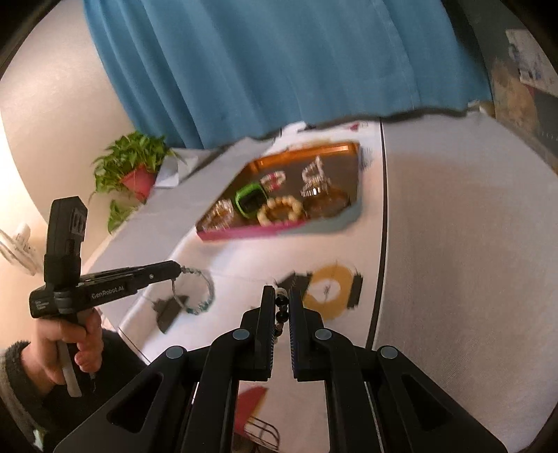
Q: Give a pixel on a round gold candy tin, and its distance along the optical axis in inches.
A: The camera can't see the round gold candy tin from here.
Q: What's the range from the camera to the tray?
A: From the viewpoint of this photo, the tray is 10.8 inches away.
